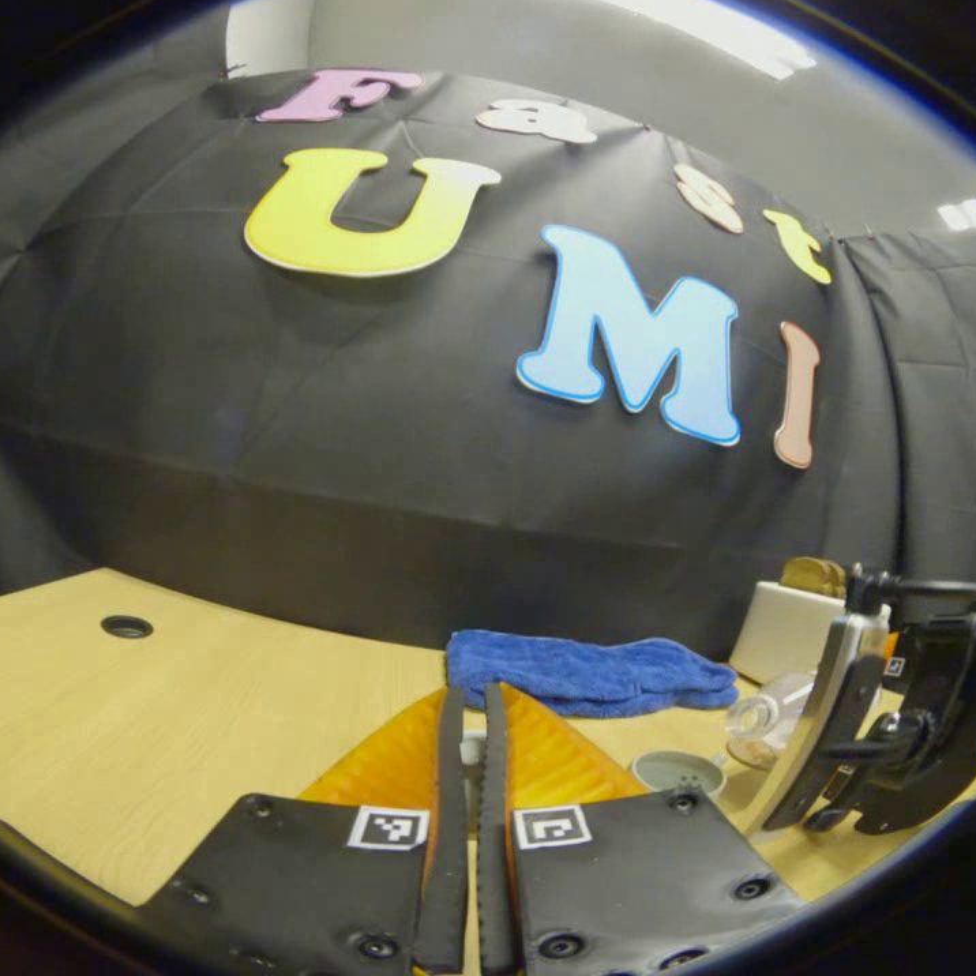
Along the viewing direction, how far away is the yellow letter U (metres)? It's about 0.450 m away.
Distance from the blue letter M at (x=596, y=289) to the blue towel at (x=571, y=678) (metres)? approx 0.582 m
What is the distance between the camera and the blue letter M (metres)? It's about 0.551 m away.
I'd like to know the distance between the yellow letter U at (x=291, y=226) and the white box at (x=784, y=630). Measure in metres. They're about 0.935 m apart.
